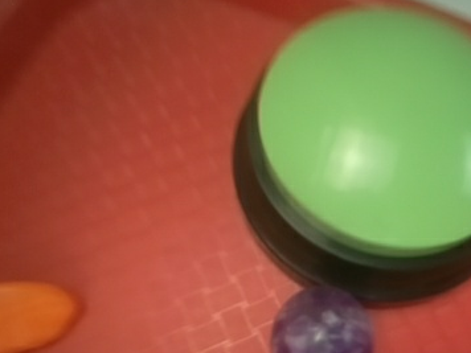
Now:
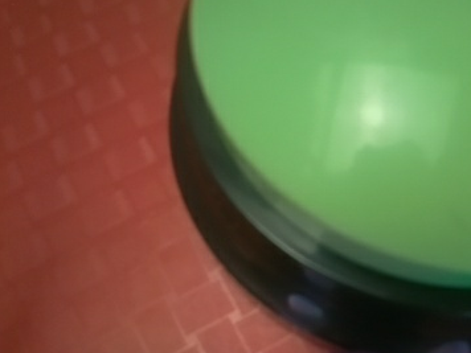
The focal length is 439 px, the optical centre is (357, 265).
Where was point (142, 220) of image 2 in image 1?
[208, 207]
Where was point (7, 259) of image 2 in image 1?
[121, 223]
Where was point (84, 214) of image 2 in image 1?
[172, 201]
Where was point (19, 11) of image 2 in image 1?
[128, 60]
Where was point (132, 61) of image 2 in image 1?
[207, 106]
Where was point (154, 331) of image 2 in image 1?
[211, 274]
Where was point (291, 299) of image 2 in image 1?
[298, 257]
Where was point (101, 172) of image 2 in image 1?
[184, 176]
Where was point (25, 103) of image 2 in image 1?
[135, 126]
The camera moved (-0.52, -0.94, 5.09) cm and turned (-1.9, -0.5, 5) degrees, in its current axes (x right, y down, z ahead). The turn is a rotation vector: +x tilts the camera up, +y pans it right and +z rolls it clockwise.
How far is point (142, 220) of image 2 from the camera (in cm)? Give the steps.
Match in image 1: (208, 207)
Lens distortion: small
Corrected for the turn = (208, 207) rotated by (1.9, 0.5, -5) degrees = (206, 205)
Parallax in x = 206 − 142 = 64 px
Pixels from centre = 206 − 357 = -151 px
Depth = (focal length × move right − pixels from centre × move ahead) / parallax = (439 × (-0.52) − (-151) × 5.09) / 64 = (-228.28 − (-768.59)) / 64 = 540.31 / 64 = 8.4 cm
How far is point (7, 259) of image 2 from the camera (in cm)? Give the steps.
Match in image 1: (121, 223)
Lens distortion: too large to triangulate
Estimated depth ≈ 7.6 cm
